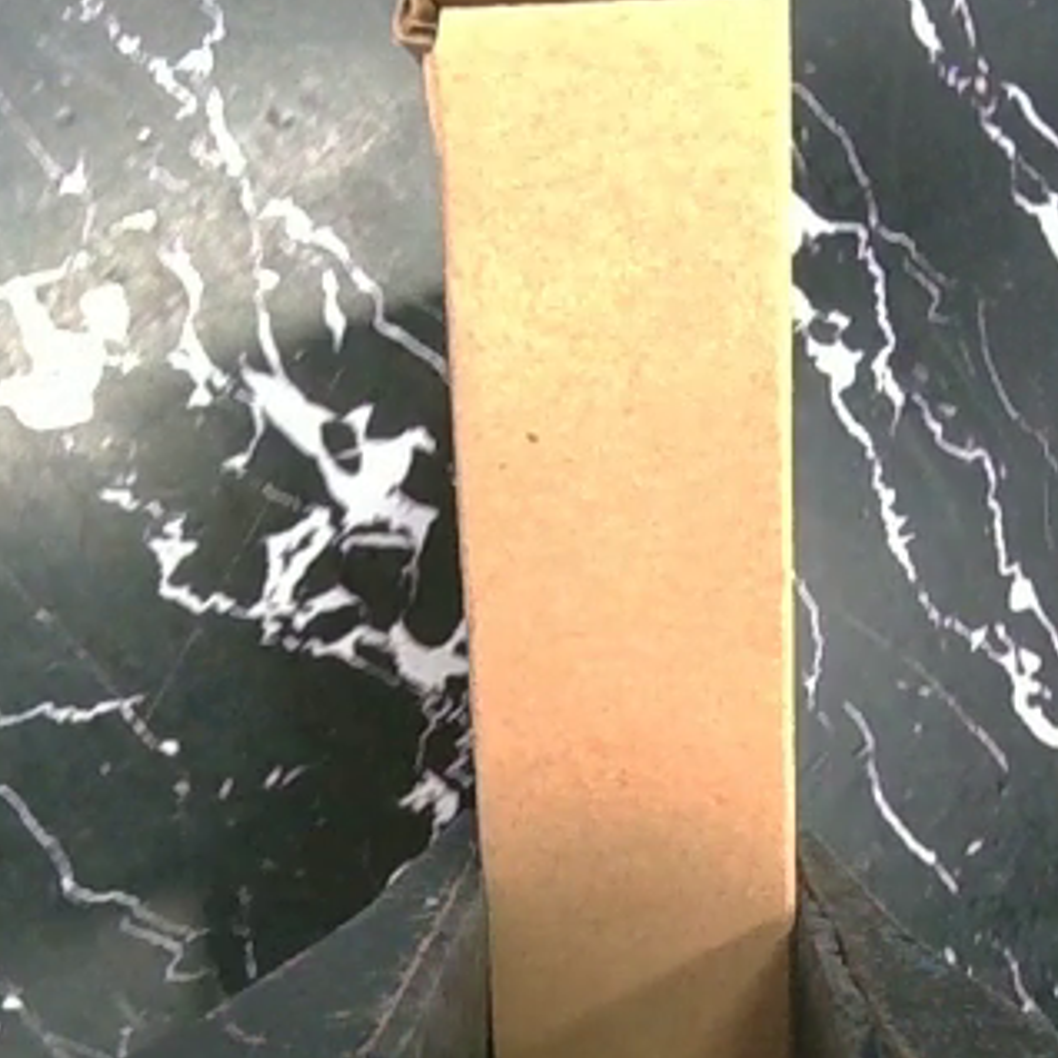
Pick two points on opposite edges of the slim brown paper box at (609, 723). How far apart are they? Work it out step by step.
Actual span ≈ 2.7 cm
Edge pixels: (478, 725), (791, 722)
Apparent span = sqrt((791 - 478)^2 + (725 - 722)^2) = 313 px
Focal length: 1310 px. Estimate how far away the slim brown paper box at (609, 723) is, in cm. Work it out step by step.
Depth = focal length * actual span / apparent span = 1310 * 2.7 / 313 = 11.3 cm
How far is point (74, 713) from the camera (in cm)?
20.8
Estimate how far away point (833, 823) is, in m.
0.276
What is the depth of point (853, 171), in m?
0.260
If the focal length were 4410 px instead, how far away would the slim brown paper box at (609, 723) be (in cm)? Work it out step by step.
Depth = focal length * actual span / apparent span = 4410 * 2.7 / 313 = 38.0 cm
